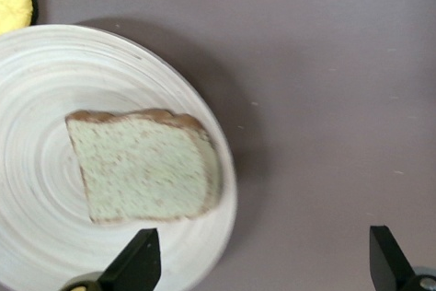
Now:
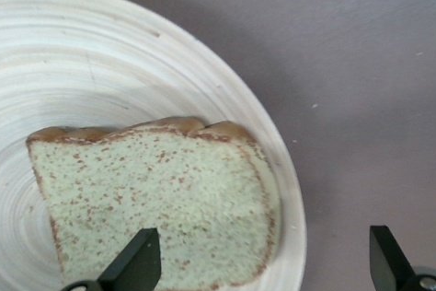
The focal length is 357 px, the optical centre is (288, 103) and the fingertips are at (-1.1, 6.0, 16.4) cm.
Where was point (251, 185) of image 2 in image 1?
[196, 156]
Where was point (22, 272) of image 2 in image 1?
[65, 197]
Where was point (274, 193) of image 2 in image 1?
[212, 162]
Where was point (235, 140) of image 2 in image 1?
[186, 127]
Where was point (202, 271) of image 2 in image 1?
[169, 206]
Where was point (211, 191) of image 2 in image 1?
[172, 157]
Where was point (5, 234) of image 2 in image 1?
[56, 172]
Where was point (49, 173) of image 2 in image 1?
[78, 139]
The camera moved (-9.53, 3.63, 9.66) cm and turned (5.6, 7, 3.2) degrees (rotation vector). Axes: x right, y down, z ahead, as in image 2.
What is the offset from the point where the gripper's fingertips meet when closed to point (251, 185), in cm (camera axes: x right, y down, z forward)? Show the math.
Match in image 1: (196, 156)
Lens distortion: small
Corrected for the turn = (196, 156) rotated by (-5.6, -7, -3.2) degrees = (150, 202)
Shift in x = 150 - 251 = -101 px
Pixels from centre = 150 - 288 = -138 px
Depth = (focal length * move right - pixels from centre * move ahead) / shift = (357 * (-9.53) - (-138) * 9.66) / (-101) = (-3402.21 - (-1333.08)) / (-101) = -2069.13 / (-101) = 20.5 cm
Right of the camera = (x - centre x) * depth / focal length = (251 - 288) * 20.5 / 357 = -2.1 cm
Down from the camera = (y - centre y) * depth / focal length = (185 - 103) * 20.5 / 357 = 4.7 cm
From the fingertips = (right, down, depth) - fingertips = (-2.1, 4.7, 20.5) - (-1.1, 6.0, 16.4) = (-1.0, -1.3, 4.1) cm
Between the fingers? no
